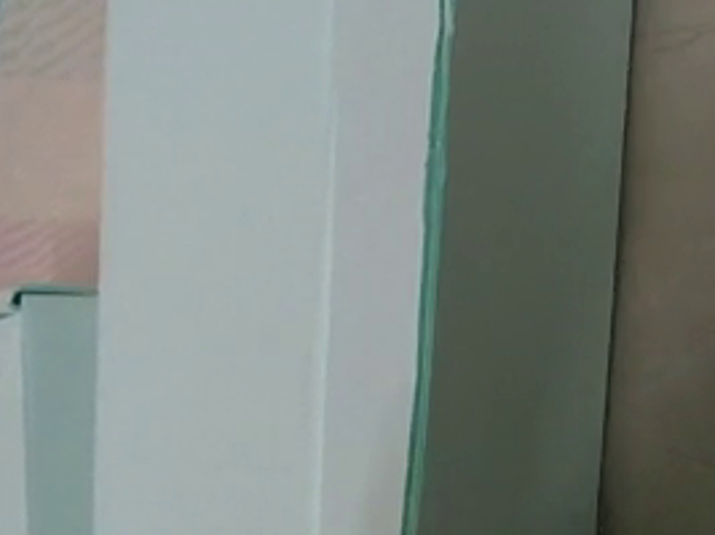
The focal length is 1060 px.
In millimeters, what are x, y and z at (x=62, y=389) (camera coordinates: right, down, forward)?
(-75, 31, 270)

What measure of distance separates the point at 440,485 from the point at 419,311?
3.3cm

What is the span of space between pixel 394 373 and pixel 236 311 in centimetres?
5.2

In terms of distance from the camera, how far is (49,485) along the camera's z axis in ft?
0.871

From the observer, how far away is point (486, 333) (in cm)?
12.9

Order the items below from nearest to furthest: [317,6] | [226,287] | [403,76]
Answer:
1. [403,76]
2. [317,6]
3. [226,287]

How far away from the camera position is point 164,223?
0.586ft

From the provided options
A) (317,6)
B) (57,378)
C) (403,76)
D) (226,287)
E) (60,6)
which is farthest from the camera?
(60,6)

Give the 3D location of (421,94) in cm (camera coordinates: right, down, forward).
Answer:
(0.6, -1.7, 10.5)

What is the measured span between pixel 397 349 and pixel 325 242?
0.025 meters

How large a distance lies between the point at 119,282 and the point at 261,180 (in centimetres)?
6.5

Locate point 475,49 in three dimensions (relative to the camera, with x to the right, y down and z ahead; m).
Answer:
(0.014, -0.026, 0.126)

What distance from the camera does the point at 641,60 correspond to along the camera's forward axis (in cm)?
13.9

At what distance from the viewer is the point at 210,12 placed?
0.160 m

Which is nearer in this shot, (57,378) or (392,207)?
(392,207)

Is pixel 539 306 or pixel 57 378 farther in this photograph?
pixel 57 378

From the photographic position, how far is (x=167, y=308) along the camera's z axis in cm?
17.8

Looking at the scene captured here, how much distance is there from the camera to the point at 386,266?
0.108 metres

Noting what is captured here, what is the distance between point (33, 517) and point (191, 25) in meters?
0.150

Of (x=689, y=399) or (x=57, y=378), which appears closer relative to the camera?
(x=689, y=399)

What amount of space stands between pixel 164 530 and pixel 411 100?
0.104m

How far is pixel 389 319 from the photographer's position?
4.20 inches

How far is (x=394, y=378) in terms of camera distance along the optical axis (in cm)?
10.5
